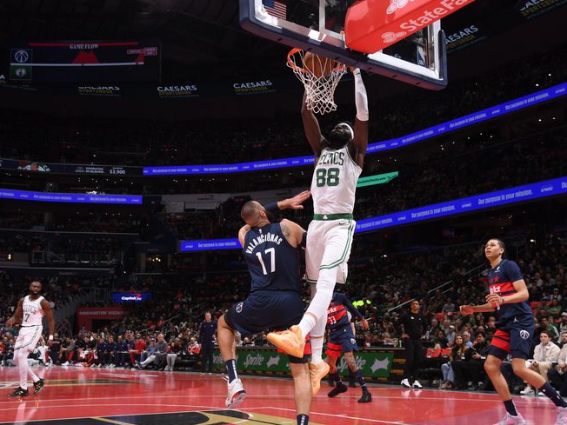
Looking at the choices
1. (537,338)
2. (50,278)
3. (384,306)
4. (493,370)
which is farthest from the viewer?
(50,278)

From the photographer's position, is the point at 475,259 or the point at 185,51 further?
the point at 185,51

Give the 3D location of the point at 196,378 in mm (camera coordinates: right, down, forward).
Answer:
(-2443, 4693, 17723)

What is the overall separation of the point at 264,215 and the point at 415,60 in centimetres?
299

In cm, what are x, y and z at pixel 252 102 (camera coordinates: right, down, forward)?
(-226, -803, 4597)

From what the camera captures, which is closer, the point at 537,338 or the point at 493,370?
the point at 493,370

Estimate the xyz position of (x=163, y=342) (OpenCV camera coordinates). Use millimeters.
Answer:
(-4530, 4910, 23642)

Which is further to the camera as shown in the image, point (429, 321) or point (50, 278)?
point (50, 278)

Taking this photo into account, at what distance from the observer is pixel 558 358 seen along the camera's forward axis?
40.4 ft

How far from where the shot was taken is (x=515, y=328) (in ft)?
24.0

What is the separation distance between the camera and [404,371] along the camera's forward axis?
14009 millimetres

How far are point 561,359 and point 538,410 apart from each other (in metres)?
3.65

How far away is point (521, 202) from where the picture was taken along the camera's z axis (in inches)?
1045

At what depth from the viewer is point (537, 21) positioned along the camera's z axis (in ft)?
107

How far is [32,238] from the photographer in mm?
42701

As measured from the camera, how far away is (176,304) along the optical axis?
37.7 metres

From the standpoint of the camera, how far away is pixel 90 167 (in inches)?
1687

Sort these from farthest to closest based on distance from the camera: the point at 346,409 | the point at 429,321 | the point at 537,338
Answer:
1. the point at 429,321
2. the point at 537,338
3. the point at 346,409

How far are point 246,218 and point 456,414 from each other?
467cm

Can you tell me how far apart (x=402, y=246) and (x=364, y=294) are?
263 inches

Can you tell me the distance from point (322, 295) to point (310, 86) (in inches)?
107

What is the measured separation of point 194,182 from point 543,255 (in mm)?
27065

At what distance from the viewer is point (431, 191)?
1240 inches
